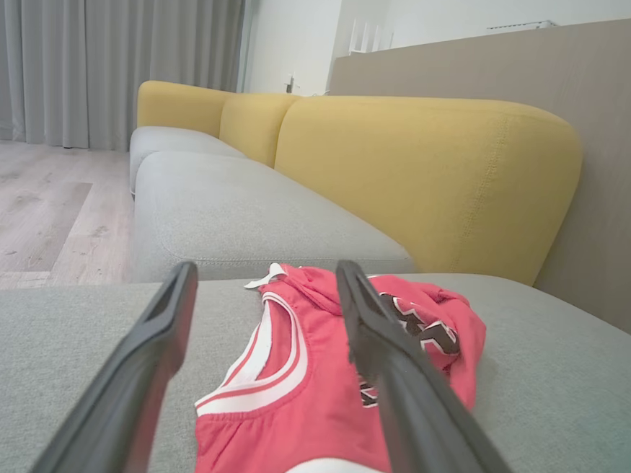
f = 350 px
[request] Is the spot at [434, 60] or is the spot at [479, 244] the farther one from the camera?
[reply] the spot at [434, 60]
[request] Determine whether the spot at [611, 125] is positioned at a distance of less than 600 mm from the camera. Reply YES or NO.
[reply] NO
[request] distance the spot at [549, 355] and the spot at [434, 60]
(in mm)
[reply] around 1144 mm
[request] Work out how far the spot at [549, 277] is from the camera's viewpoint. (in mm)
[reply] around 913 mm
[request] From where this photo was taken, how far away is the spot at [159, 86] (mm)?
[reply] around 2427 mm
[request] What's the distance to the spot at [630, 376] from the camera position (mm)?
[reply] around 408 mm
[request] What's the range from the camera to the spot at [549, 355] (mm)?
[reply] around 405 mm
